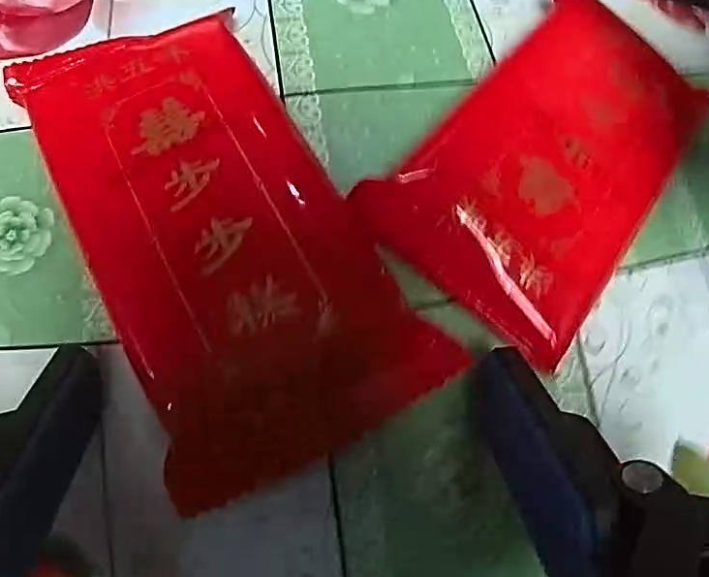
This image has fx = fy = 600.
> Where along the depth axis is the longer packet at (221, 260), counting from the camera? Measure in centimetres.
11.5 cm
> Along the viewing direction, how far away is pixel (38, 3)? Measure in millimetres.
144 mm
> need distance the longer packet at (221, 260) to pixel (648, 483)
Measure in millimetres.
87 mm
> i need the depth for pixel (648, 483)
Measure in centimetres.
7.9 cm
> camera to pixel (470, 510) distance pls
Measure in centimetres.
11.8 cm
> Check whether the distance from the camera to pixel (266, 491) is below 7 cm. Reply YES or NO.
NO
